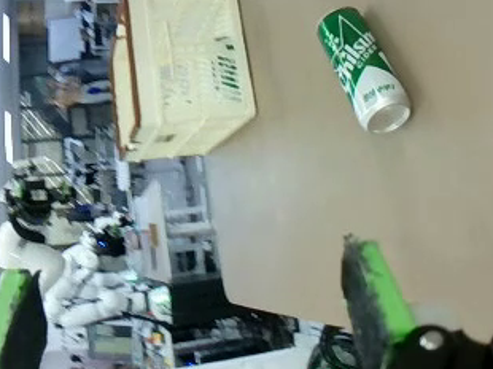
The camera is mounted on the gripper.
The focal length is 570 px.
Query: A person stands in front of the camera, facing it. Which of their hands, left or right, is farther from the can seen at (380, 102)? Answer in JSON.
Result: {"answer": "right"}
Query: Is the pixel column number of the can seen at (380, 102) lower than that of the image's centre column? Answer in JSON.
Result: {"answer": "no"}
